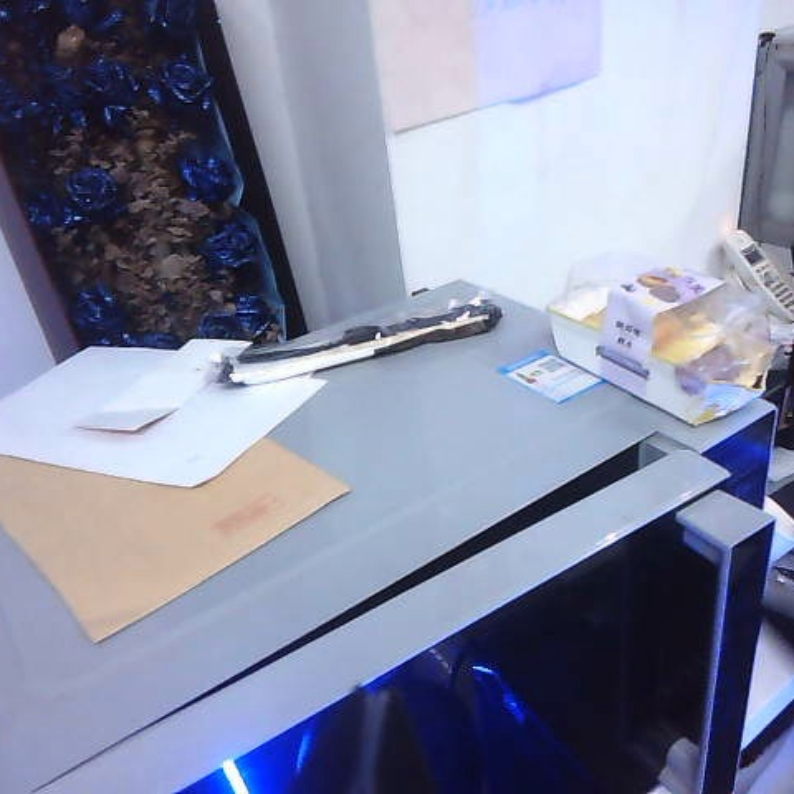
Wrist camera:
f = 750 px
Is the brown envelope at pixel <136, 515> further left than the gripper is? Yes
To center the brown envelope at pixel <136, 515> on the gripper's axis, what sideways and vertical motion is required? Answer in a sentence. Go 16.4 cm to the left and 17.6 cm down.
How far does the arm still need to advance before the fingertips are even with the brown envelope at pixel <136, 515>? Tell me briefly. 26.3 cm.
